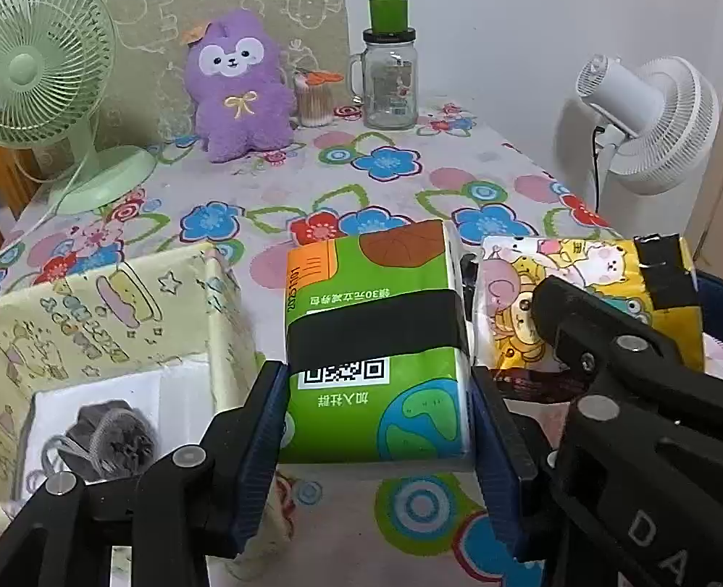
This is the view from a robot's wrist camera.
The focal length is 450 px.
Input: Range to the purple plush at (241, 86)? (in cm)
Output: 52.4
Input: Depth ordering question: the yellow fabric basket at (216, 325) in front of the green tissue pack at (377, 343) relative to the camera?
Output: no
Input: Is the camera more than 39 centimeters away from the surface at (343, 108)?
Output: yes
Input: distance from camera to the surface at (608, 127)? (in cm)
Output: 68.4
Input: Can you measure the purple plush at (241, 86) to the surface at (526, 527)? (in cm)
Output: 58.4
